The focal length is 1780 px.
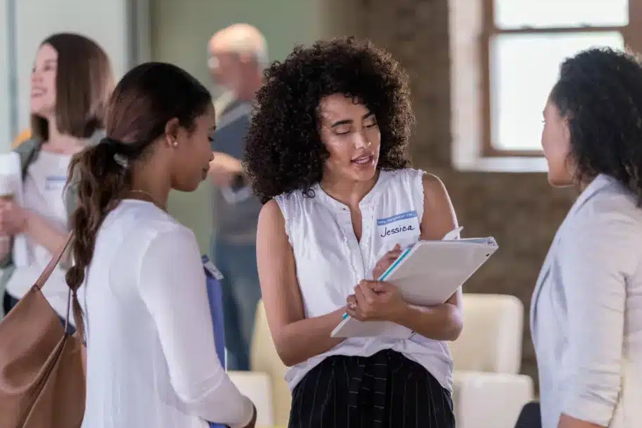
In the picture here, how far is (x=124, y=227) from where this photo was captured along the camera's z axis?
3215 millimetres

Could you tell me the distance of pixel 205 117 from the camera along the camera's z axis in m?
3.60

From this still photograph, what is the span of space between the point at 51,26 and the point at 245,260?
7.95 feet

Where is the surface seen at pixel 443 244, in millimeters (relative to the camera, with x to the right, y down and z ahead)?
(219, 55, 3198)

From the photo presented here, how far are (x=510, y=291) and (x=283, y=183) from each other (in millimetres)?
6972

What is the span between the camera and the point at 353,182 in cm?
394

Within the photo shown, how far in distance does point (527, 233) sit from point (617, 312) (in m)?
7.75

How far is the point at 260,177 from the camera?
4085mm

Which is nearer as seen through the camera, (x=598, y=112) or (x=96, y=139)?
(x=598, y=112)

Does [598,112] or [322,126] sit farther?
[322,126]

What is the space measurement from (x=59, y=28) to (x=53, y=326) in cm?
701

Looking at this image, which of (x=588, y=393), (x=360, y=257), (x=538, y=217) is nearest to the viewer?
(x=588, y=393)

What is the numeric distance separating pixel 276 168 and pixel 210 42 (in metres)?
5.19

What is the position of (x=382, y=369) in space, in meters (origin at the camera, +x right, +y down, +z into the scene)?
(0.12, 0.31, 3.57)

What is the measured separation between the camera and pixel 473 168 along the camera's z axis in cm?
1100

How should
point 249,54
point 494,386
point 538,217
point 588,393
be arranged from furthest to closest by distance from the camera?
1. point 538,217
2. point 249,54
3. point 494,386
4. point 588,393

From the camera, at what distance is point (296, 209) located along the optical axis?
12.7ft

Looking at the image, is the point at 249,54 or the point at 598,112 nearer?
the point at 598,112

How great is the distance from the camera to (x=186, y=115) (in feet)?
11.5

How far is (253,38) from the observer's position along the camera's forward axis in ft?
29.1

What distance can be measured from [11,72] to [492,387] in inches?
155

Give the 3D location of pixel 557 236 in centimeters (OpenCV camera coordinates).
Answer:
(45, 4, 336)

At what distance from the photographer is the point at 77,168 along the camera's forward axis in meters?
3.47
